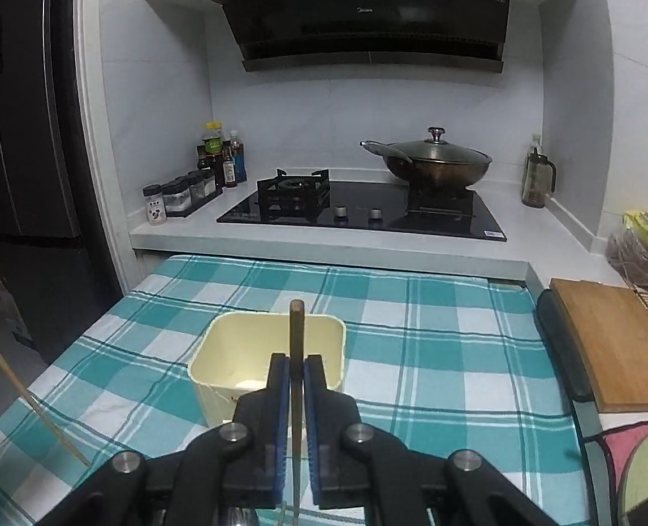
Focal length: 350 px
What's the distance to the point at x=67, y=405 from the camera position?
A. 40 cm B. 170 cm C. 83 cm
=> A
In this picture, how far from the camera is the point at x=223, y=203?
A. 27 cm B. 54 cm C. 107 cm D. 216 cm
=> C
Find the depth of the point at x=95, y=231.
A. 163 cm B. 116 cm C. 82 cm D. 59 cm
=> C
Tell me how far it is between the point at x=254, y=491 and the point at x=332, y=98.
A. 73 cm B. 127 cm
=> B
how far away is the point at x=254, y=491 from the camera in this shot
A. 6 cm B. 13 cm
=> A
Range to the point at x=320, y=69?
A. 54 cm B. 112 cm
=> B
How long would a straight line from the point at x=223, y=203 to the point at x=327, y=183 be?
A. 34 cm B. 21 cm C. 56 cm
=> A
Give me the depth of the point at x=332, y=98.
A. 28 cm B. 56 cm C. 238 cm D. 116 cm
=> D
